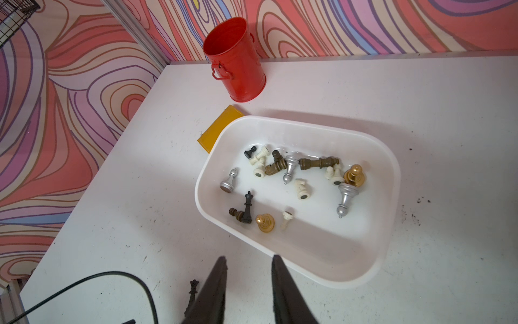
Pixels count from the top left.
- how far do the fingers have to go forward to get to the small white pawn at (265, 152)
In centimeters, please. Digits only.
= 24.0
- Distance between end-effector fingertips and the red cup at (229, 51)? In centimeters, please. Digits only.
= 32.8
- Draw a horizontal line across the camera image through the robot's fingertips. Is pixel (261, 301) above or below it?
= below
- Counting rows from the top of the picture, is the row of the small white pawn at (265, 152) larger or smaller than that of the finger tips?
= smaller
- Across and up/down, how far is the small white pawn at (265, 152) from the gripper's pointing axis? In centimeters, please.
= 2.5 right and 4.5 down
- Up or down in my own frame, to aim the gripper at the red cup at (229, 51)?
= up
